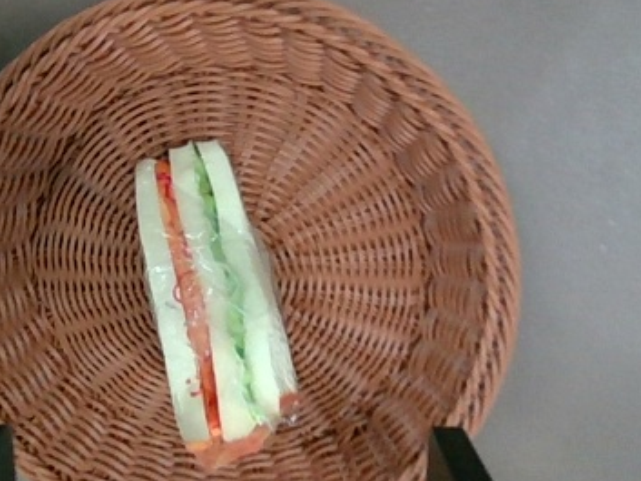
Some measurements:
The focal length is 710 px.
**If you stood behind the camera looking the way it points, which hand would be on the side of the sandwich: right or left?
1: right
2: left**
2: left

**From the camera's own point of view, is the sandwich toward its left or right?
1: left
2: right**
1: left

